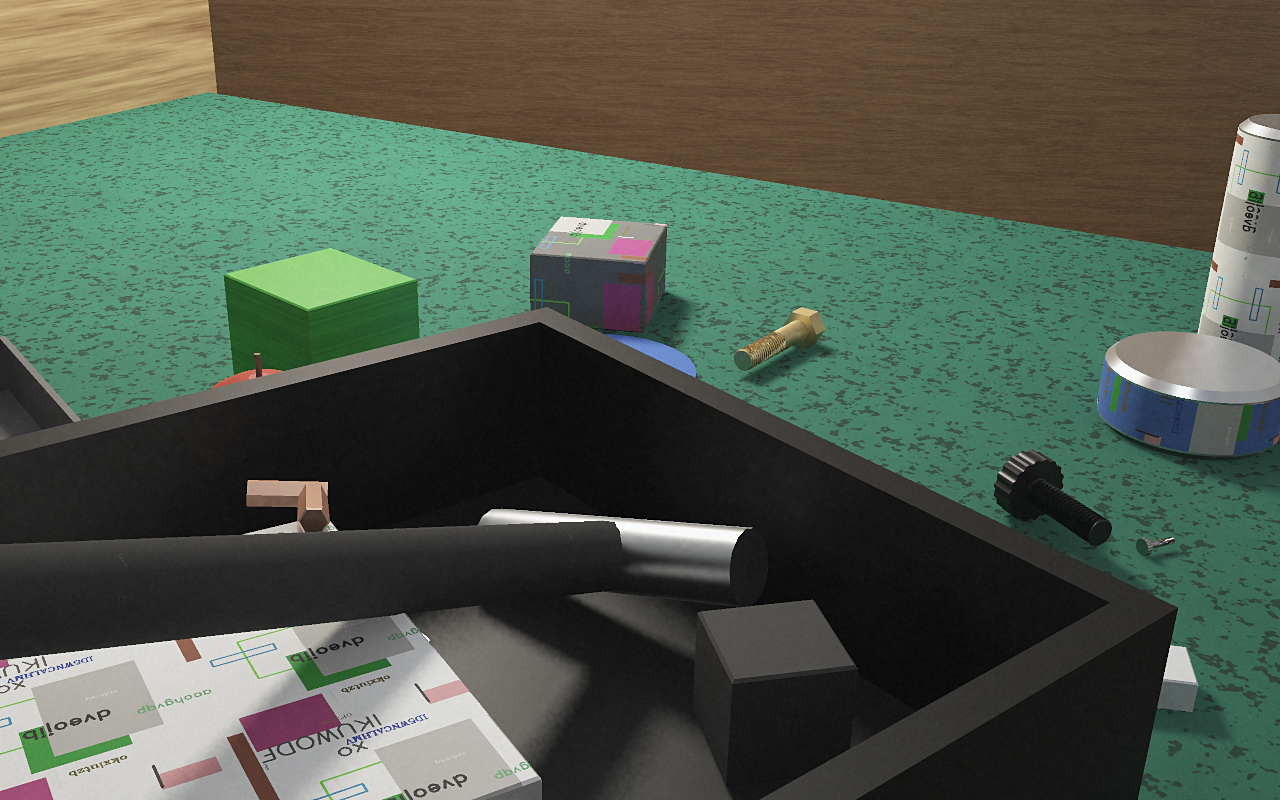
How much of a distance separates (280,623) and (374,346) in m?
0.328

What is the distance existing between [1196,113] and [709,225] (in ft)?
7.538

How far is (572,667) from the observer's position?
0.476 meters

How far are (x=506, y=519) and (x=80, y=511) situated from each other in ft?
0.485

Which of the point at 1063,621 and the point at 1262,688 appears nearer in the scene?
the point at 1063,621

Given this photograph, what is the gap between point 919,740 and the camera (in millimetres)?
328

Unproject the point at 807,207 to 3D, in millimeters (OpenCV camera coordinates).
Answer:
(124, -143, 1025)

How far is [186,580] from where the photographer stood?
327 mm

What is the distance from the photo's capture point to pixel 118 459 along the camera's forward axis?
18.86 inches

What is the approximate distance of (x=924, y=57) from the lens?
2.888 meters

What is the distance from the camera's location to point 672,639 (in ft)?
1.617

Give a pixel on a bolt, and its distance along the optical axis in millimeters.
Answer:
(1042, 495), 571 millimeters

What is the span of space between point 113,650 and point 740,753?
0.182 meters

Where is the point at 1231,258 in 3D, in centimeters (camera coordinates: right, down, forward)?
(30.5, -7.3, 71.3)

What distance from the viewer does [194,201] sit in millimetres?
1001

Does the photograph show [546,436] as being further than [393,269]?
No

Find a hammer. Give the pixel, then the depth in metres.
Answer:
[354,576], 0.372 metres

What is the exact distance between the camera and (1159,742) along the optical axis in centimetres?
45.0

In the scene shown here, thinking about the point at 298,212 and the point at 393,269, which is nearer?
the point at 393,269
